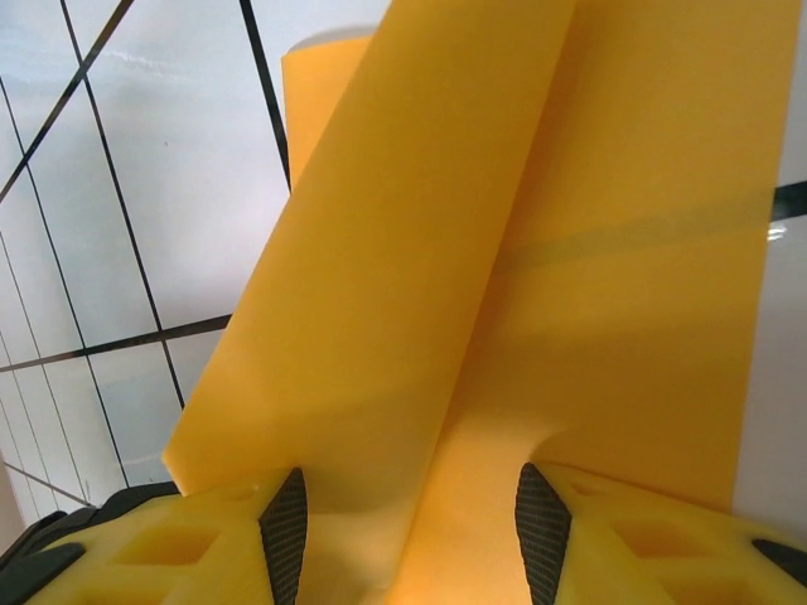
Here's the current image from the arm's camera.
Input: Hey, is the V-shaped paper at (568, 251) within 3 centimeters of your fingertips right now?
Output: No
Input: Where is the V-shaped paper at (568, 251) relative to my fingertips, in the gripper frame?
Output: Right 2.4 centimeters, up 4.5 centimeters, forward 0.6 centimeters
